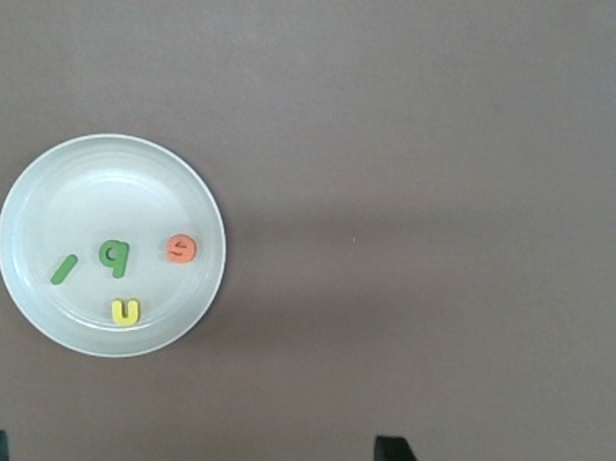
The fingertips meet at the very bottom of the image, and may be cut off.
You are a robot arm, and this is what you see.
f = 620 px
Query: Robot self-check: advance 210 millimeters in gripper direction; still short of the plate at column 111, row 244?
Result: Yes
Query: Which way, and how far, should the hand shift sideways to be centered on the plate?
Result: Left 99 millimeters
